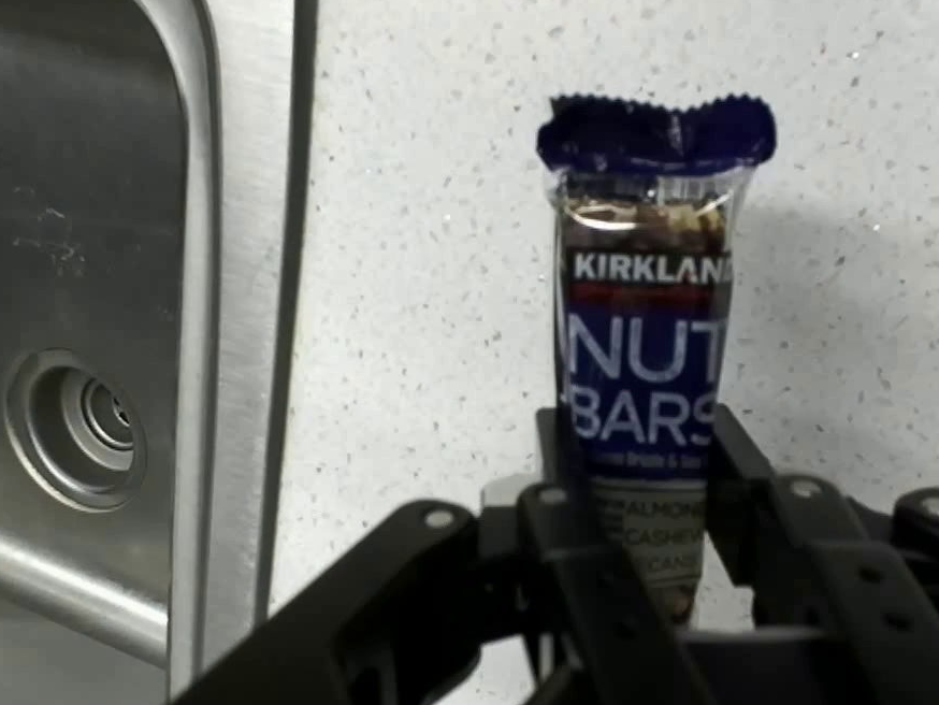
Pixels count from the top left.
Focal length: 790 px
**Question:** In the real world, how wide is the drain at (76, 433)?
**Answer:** 10.8 centimeters

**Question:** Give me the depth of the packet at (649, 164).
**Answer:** 14.7 centimeters

